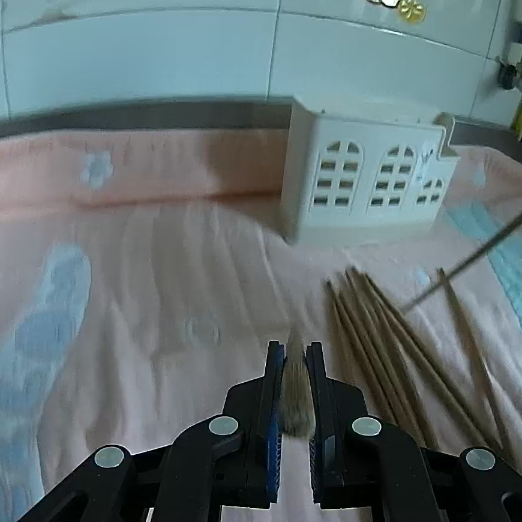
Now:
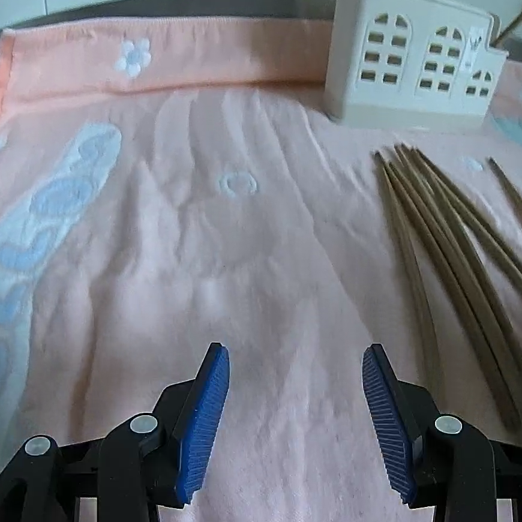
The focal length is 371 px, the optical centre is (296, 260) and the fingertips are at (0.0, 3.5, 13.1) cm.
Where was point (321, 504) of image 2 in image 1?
out of view
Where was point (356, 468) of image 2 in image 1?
out of view
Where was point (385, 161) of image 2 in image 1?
[335, 292]
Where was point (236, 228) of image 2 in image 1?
[202, 381]
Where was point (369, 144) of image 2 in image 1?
[321, 271]
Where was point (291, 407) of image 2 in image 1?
out of view
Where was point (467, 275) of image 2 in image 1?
[404, 411]
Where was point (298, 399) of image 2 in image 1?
out of view
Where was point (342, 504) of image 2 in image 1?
out of view
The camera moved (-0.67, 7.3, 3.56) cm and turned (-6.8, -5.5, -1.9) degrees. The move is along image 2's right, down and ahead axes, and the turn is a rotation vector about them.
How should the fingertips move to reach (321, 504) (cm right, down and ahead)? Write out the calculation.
In image 1: out of view, so can't triangulate
Estimated depth: about 12.2 cm
Right of the camera: about 1.0 cm
Down from the camera: about 9.6 cm
Offset = (right, down, depth) - fingertips = (1.0, 9.6, 12.2) - (0.0, 3.5, 13.1) = (1.0, 6.1, -0.9) cm
If I closed now, would that point be between the fingertips? no
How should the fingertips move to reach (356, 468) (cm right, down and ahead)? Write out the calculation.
In image 1: out of view, so can't triangulate
Estimated depth: about 13.4 cm
Right of the camera: about 2.5 cm
Down from the camera: about 8.6 cm
Offset = (right, down, depth) - fingertips = (2.5, 8.6, 13.4) - (0.0, 3.5, 13.1) = (2.5, 5.1, 0.3) cm
If I closed now, would that point be between the fingertips? no
